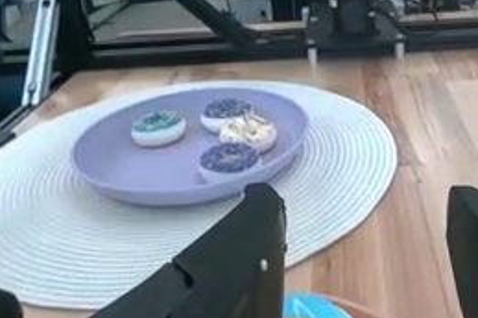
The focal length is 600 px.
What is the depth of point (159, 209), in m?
0.439
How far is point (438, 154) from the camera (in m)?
0.495
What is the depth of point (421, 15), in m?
0.811
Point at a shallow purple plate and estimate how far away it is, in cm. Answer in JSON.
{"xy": [130, 169], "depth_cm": 49.1}
